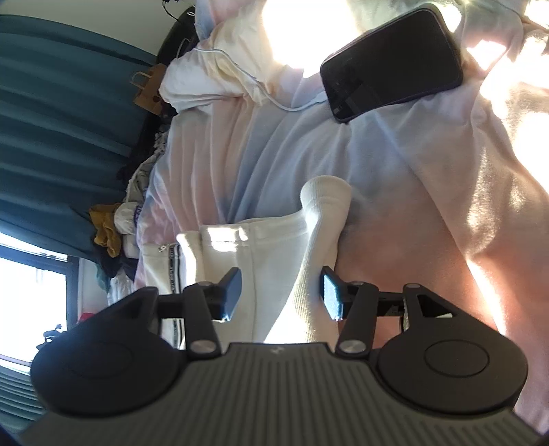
Input: Checking: how far is pixel [239, 26] from my camera right now?
Output: Estimated at 0.281 meters.
Input: Pixel [261, 32] to the white pillow at [212, 79], how far?
Output: It's about 0.188 meters.
Input: Taking the black phone at [391, 65] as the closer one, how much farther is the pants at [274, 247]?
Output: My estimate is 0.063 meters.
Input: Tell me the distance from the viewpoint to the white pillow at [212, 79].
Output: The camera is 0.414 meters from the white pillow at [212, 79].
Input: From where this photo was taken, how far away is pixel [312, 129]?
Output: Estimated at 0.272 meters.
Input: Give me the depth of pixel [196, 115].
Output: About 0.514 meters from the camera.
